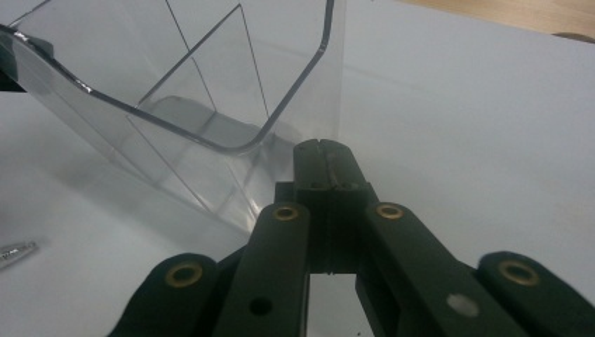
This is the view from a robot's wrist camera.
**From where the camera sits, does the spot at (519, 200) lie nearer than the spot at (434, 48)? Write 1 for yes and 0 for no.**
1

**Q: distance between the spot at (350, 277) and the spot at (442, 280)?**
8.7 cm

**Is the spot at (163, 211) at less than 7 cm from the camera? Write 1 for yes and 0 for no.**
0

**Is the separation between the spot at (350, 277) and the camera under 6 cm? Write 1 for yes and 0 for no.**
0

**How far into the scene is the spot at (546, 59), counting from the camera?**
19.4 cm

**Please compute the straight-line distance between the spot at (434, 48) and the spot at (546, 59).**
6.9 cm

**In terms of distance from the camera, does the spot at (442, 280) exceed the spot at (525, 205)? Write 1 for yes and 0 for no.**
0

